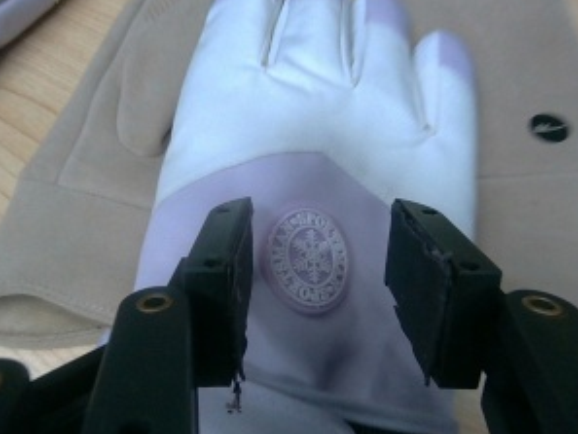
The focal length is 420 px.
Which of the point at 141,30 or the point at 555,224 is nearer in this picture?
the point at 555,224

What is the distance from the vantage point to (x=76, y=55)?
20.2 centimetres

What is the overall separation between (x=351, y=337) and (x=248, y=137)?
0.063 metres

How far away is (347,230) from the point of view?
117 millimetres

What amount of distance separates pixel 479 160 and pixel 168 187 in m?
0.125

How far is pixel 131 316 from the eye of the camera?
6.7 cm

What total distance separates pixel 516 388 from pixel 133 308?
2.42 inches

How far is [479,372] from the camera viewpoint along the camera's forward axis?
0.077 metres

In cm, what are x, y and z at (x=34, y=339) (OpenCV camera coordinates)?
(-8.8, 4.2, 14.2)

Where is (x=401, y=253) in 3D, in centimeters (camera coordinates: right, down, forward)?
(2.5, 0.8, 9.4)

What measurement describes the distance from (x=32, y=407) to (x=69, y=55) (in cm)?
19.4

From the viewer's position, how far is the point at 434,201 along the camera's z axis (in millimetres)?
129

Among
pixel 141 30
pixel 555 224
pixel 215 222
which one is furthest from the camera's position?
pixel 141 30

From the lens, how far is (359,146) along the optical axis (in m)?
0.129

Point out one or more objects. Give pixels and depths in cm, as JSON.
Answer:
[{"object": "white glove", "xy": [316, 178], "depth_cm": 12.0}, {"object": "tan gloves", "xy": [532, 178], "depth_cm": 17.2}]

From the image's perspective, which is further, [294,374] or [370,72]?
[370,72]

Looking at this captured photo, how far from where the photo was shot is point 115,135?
0.591 ft

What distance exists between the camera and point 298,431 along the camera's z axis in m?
0.091
